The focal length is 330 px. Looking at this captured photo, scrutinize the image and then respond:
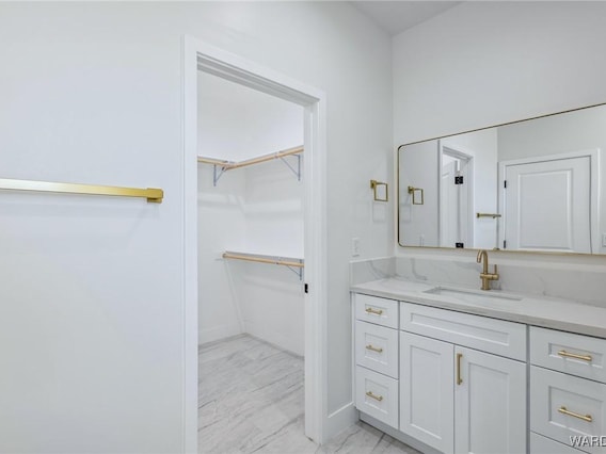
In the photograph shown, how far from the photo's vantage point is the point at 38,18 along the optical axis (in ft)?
3.18

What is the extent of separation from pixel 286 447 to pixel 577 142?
226 cm

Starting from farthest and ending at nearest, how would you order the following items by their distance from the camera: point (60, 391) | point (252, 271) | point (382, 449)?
1. point (252, 271)
2. point (382, 449)
3. point (60, 391)

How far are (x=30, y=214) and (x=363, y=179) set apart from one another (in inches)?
69.4

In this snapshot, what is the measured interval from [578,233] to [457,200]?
0.63m

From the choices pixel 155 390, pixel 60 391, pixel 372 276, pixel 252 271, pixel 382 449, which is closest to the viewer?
pixel 60 391

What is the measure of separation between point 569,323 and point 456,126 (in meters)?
1.35

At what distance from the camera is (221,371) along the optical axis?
9.02 feet

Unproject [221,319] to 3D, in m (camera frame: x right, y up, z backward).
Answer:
(-0.88, -0.99, -3.47)

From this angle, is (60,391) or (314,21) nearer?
(60,391)

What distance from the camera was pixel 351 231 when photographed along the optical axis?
210cm

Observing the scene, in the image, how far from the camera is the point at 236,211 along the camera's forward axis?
141 inches

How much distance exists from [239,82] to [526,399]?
6.35 ft

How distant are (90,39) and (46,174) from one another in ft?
1.58

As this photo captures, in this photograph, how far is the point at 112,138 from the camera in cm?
111

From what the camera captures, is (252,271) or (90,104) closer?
(90,104)

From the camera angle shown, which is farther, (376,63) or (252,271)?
(252,271)

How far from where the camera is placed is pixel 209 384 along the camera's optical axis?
2.53 m

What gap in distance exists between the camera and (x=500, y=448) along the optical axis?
1511 mm

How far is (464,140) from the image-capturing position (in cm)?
213

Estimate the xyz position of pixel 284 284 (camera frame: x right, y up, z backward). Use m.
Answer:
(-0.19, -0.57, -3.26)

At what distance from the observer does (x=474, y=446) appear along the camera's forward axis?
5.22 ft

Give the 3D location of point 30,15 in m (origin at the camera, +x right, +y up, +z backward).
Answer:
(-0.83, 0.65, -0.96)
